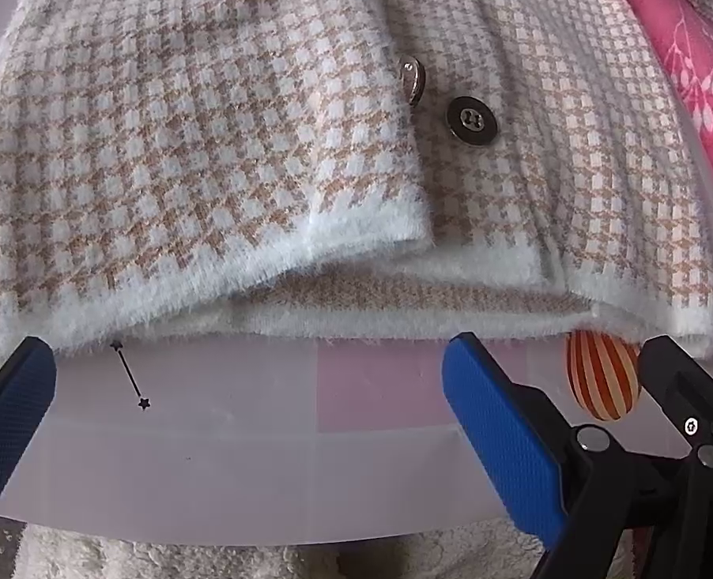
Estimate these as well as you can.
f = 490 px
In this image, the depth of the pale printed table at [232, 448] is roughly 5.6 inches.
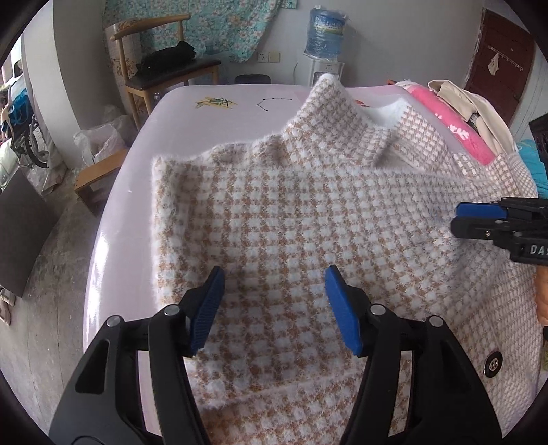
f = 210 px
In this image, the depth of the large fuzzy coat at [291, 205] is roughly 6.1 inches.
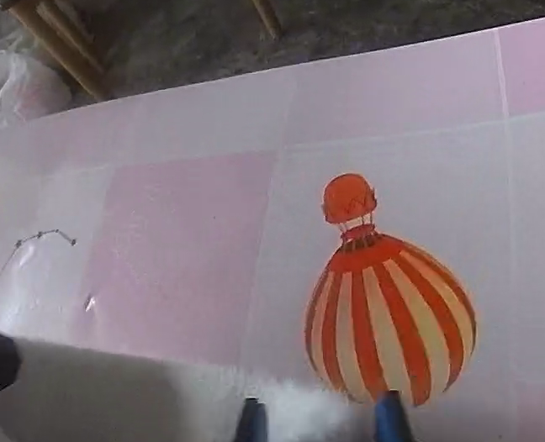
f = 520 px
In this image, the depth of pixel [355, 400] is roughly 5.8 inches.
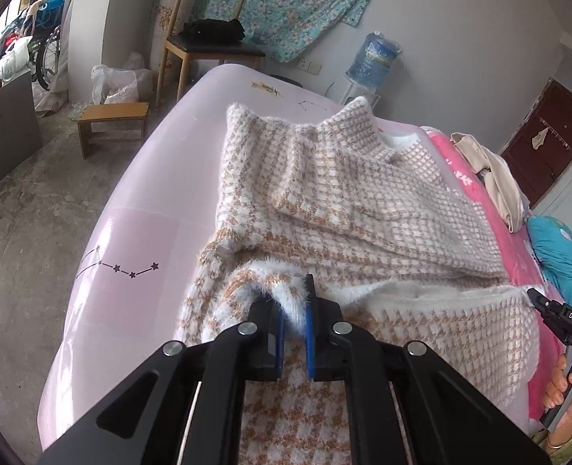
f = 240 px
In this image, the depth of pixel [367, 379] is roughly 2.2 inches.
